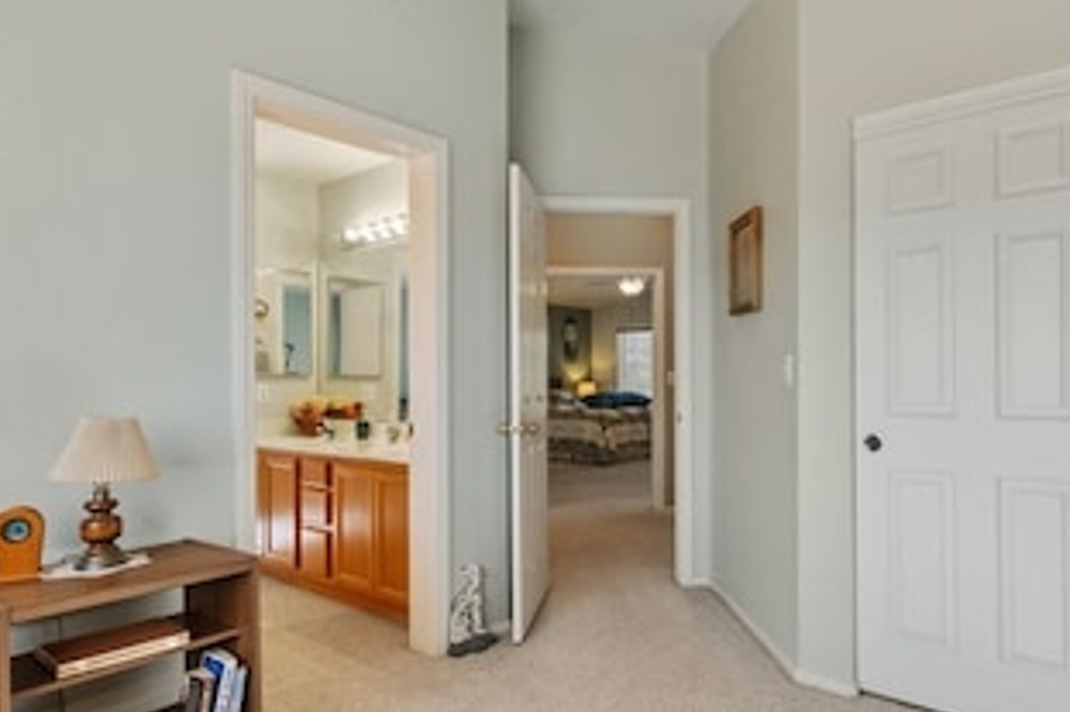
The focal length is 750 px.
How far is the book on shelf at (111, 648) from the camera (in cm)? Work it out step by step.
Endpoints: (39, 665), (188, 630)
True span ≈ 35.8 cm
Span in the image = √((188 − 39)² + (665 − 630)²) = 153 px
Distance = focal length × true span / span in the image = 750 × 35.8 / 153 = 175.5 cm
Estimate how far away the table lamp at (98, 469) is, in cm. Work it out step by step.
Endpoints: (105, 415), (100, 575)
True span ≈ 37.4 cm
Span in the image = √((105 − 100)² + (575 − 415)²) = 160 px
Distance = focal length × true span / span in the image = 750 × 37.4 / 160 = 175.3 cm
